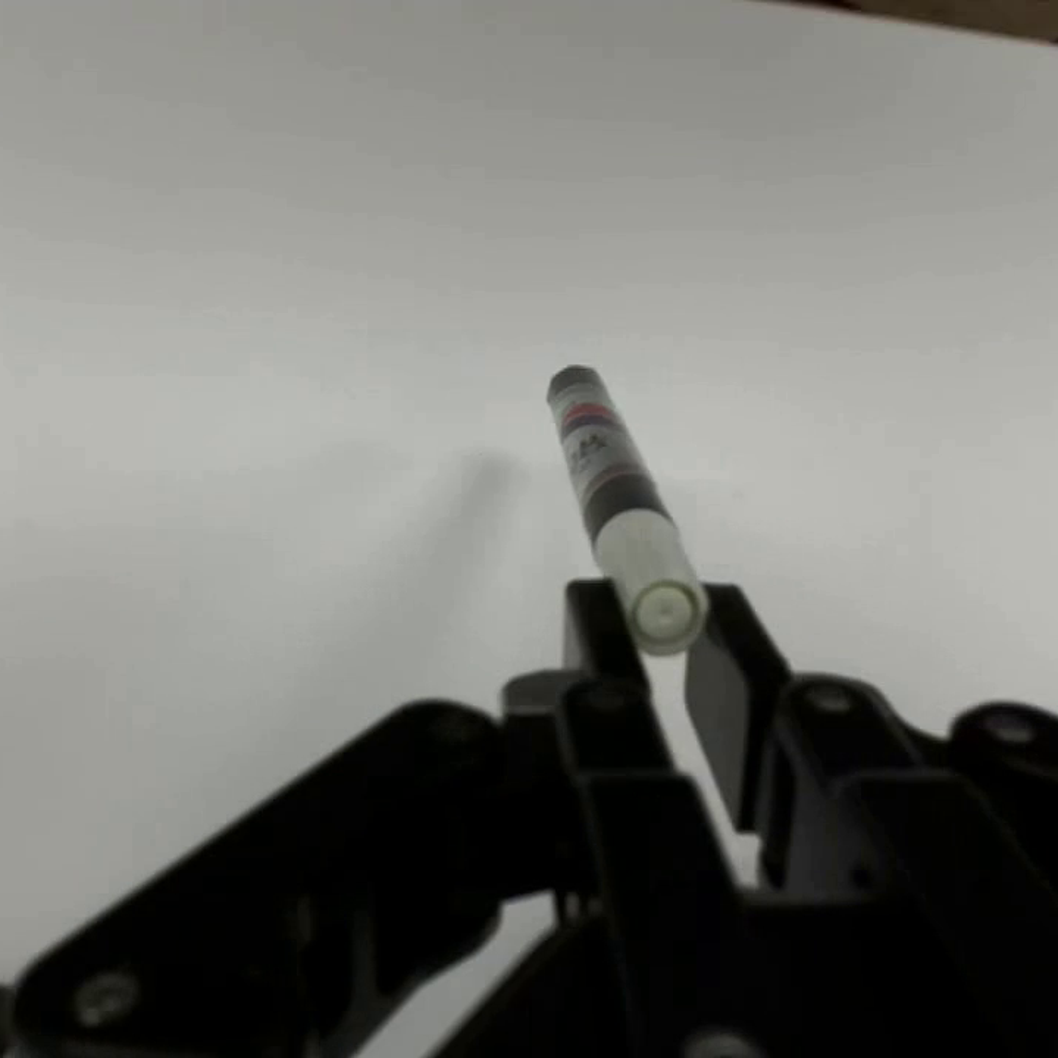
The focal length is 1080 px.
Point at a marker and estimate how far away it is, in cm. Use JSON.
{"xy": [641, 556], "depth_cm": 17.2}
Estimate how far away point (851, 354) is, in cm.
35.9
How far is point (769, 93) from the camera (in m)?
0.370
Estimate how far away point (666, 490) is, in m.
0.346
